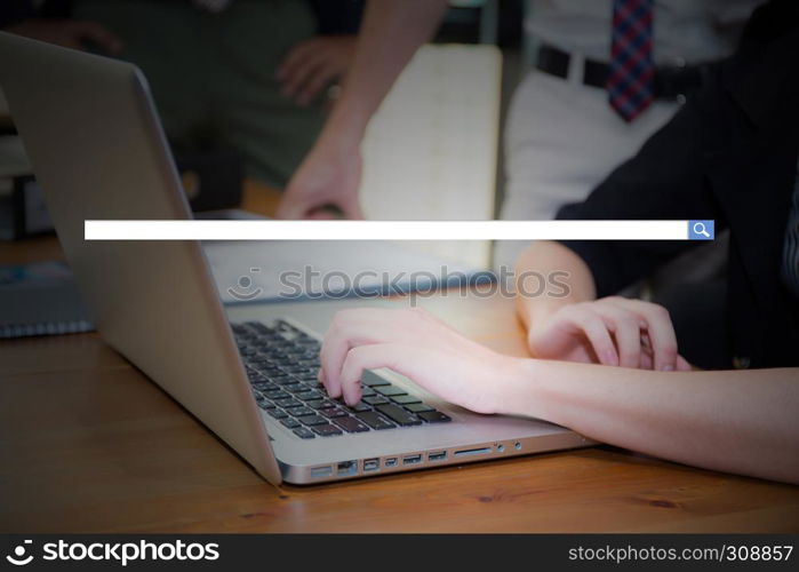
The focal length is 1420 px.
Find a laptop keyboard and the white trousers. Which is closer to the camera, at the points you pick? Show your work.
Laptop keyboard: at (308, 398), depth ≈ 125.8 cm
White trousers: at (562, 147), depth ≈ 206.1 cm
Comparison: 125.8 < 206.1
Answer: laptop keyboard
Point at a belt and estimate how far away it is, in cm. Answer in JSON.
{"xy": [599, 74], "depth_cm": 197.5}
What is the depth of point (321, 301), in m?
1.602
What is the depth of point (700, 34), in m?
1.961
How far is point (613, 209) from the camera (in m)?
1.693
